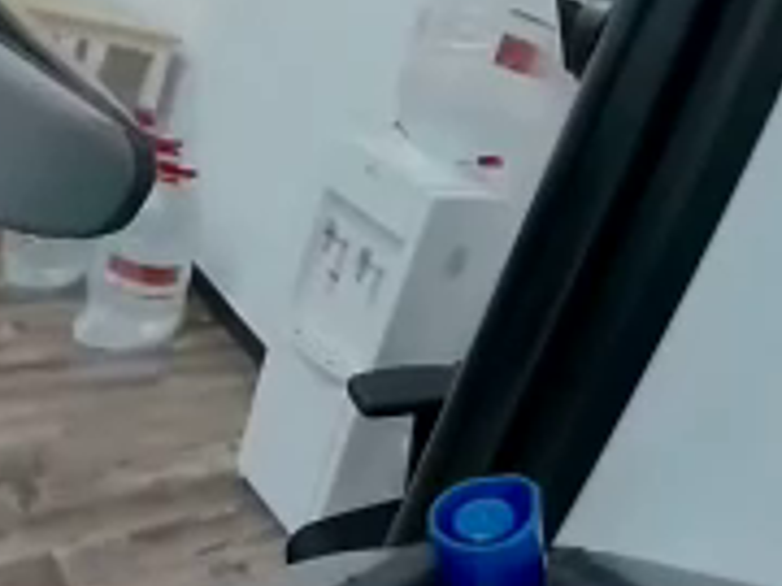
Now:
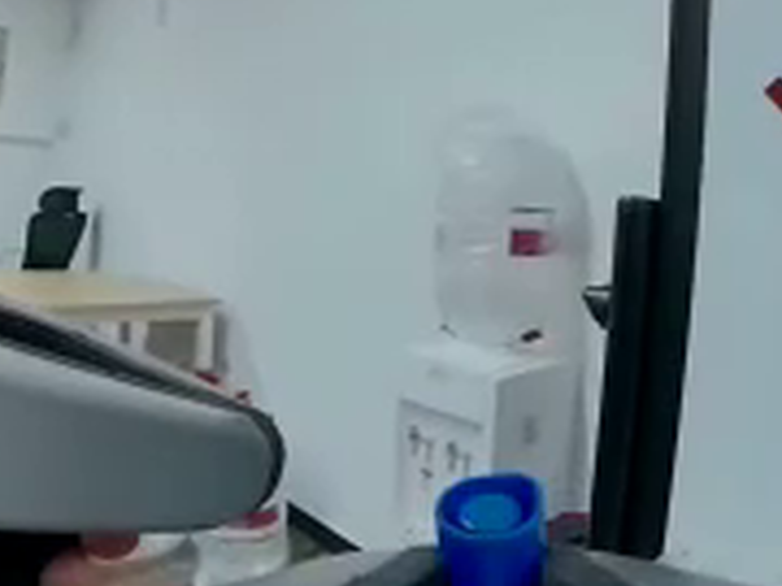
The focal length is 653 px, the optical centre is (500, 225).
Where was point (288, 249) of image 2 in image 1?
[265, 2]
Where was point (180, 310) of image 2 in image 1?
[138, 40]
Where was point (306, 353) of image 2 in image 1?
[250, 119]
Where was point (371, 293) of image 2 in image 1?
[336, 69]
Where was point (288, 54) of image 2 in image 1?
out of view
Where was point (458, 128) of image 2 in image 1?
out of view
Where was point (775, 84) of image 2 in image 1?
out of view
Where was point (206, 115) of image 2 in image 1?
out of view
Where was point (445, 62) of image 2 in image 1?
out of view
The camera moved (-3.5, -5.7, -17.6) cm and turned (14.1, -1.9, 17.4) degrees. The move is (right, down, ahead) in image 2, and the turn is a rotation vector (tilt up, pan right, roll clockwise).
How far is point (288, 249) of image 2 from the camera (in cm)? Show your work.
Match in image 1: (265, 2)
Lens distortion: too large to triangulate
Depth ~ 219.6 cm
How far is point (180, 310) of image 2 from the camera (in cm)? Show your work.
Match in image 1: (138, 40)
Lens distortion: too large to triangulate
Depth ~ 237.9 cm
